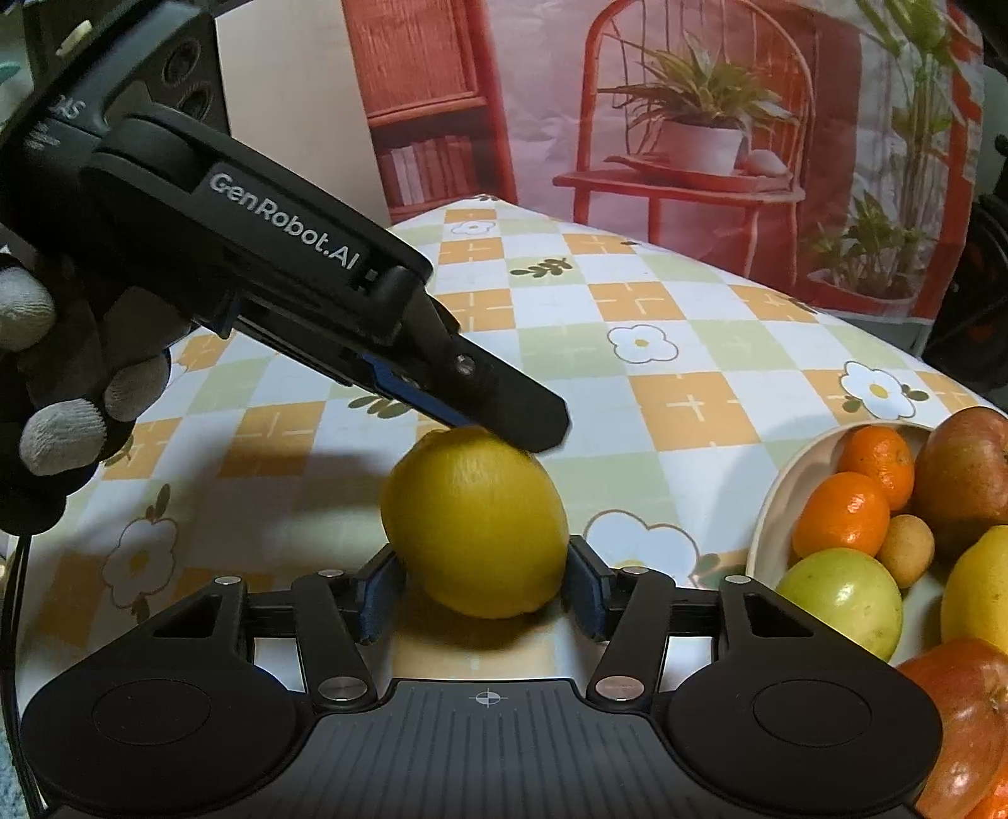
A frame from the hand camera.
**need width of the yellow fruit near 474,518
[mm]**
roughly 55 millimeters

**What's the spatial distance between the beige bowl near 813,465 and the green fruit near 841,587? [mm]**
roughly 72 millimeters

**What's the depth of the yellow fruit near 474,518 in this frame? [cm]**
roughly 11.0 centimeters

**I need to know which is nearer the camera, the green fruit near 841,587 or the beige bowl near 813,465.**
the green fruit

